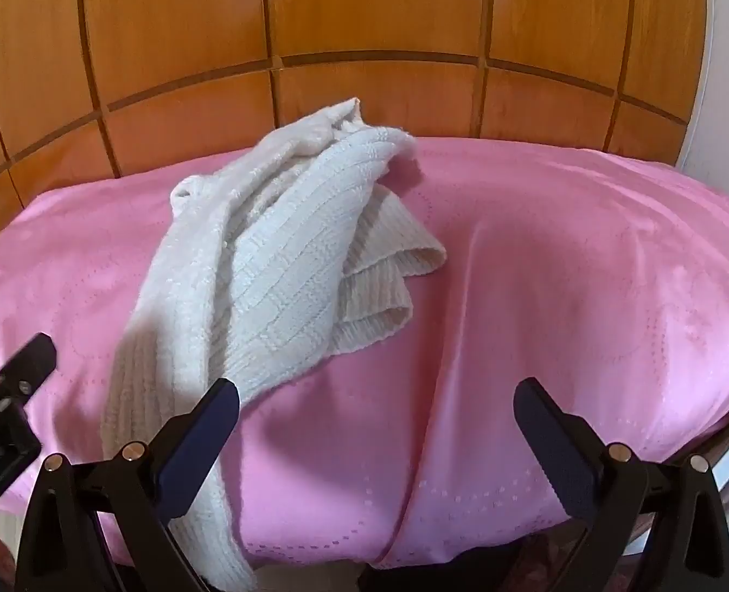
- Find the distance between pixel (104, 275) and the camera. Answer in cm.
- roughly 26 cm
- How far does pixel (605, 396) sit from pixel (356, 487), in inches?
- roughly 7 in
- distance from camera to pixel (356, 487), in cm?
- roughly 16 cm
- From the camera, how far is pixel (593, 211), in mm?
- roughly 346 mm
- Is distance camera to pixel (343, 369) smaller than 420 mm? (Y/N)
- Y
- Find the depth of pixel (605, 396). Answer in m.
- roughly 0.19 m
